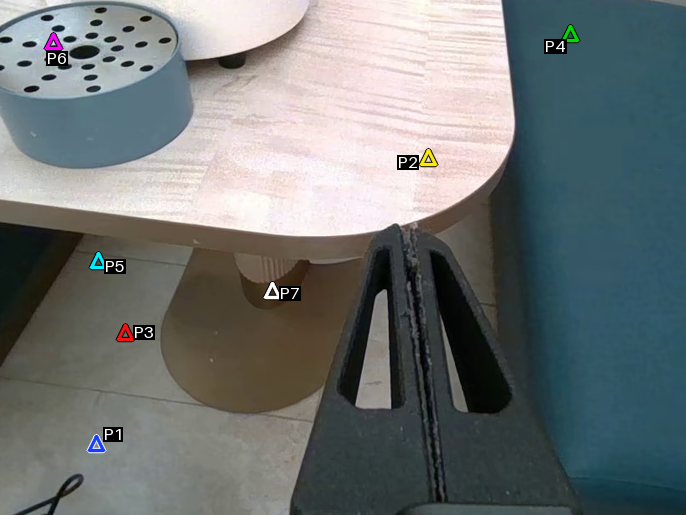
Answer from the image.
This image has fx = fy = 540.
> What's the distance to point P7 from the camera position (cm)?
110.1 centimeters
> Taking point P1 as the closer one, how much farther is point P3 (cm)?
14.8 centimeters
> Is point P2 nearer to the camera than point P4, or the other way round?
Point P2
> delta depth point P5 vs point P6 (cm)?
86.2 centimeters
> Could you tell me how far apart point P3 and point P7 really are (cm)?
30.3 centimeters
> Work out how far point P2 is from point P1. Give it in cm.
84.9 centimeters
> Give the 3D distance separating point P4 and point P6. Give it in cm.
99.8 centimeters
